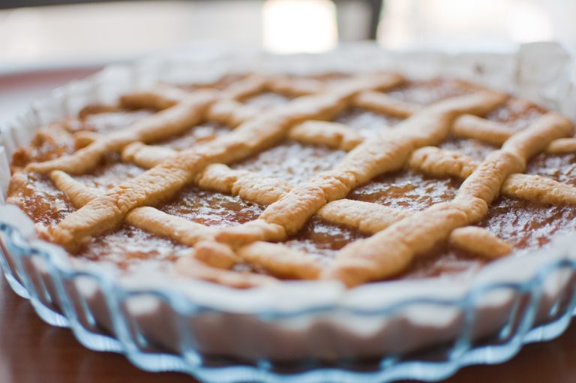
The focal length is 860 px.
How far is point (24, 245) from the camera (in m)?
0.292
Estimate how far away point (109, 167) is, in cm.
39.1
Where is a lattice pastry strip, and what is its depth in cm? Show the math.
Pixel: (199, 159)
Edge pixels: (55, 231), (400, 78)
Span in the image = √((400 - 55)² + (231 - 78)²) = 377 px
Real span ≈ 16.5 cm
Distance from the camera = focal length × real span / span in the image = 860 × 16.5 / 377 = 37.6 cm
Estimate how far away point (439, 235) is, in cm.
31.4
